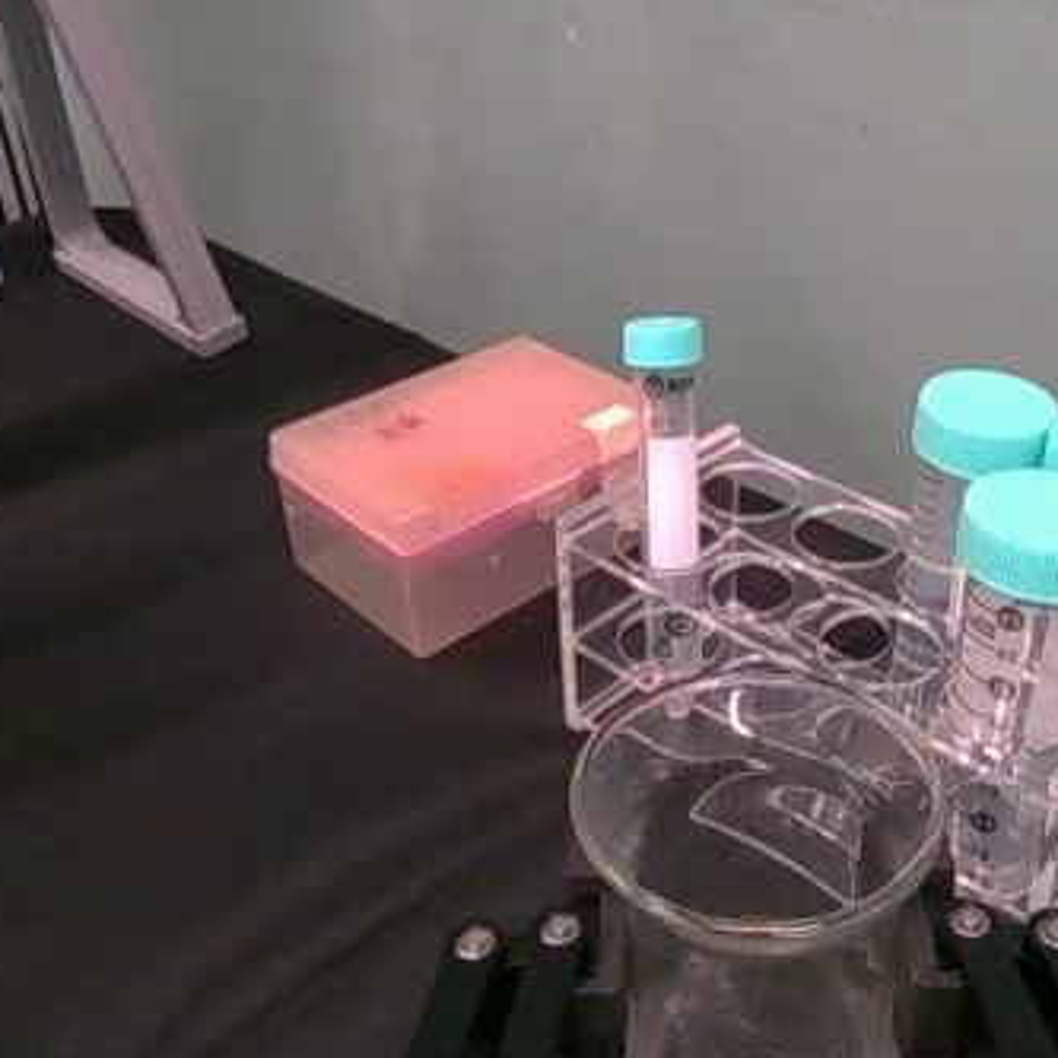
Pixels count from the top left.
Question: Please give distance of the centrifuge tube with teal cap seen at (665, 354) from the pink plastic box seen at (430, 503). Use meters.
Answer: Roughly 0.104m.

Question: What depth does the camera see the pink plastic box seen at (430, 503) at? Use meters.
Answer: Roughly 0.394m.

